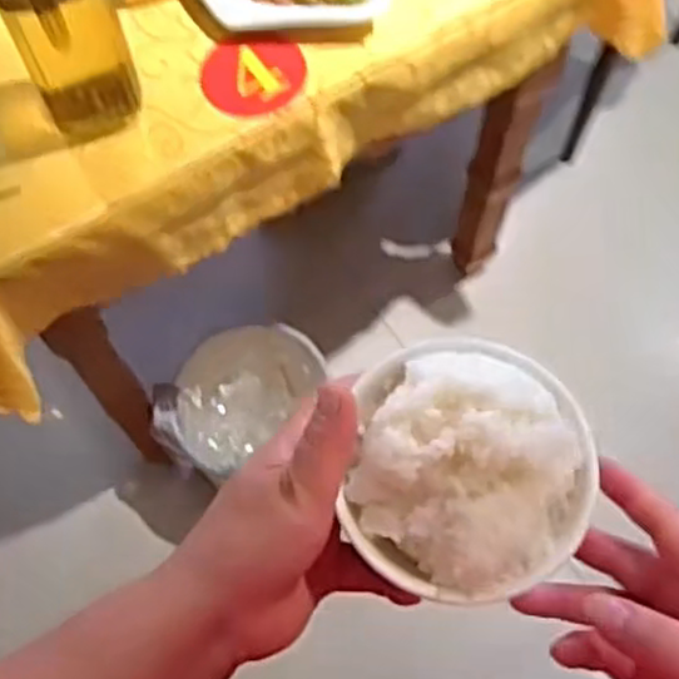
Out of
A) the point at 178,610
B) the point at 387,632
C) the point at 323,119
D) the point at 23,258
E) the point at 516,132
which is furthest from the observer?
the point at 387,632

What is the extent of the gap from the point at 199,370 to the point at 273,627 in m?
0.83

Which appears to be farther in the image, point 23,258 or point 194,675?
point 23,258

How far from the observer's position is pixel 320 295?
152.9cm

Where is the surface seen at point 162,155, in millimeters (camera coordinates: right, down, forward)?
(-157, -162, 793)

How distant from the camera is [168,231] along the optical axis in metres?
0.81

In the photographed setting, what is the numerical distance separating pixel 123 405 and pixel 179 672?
2.611ft

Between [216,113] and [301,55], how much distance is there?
93 millimetres

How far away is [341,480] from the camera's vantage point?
385mm

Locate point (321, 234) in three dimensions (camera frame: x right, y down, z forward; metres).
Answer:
(-0.032, -0.173, 1.508)

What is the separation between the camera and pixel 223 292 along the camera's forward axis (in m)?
1.47

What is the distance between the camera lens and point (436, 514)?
0.38m

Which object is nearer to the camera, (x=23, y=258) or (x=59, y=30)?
(x=59, y=30)

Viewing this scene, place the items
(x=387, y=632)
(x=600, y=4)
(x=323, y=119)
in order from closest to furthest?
(x=323, y=119)
(x=600, y=4)
(x=387, y=632)

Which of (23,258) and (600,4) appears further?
(600,4)

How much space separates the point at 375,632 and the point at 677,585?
1.11m

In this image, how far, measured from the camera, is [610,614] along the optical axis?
386 mm

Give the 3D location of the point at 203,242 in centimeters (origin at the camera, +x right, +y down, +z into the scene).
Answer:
(-13.1, -9.3, 86.6)

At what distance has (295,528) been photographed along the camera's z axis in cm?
37.6

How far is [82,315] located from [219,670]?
63.2 centimetres

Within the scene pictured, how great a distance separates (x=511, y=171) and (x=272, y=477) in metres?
0.90

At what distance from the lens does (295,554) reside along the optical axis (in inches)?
14.88

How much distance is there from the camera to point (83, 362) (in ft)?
3.26
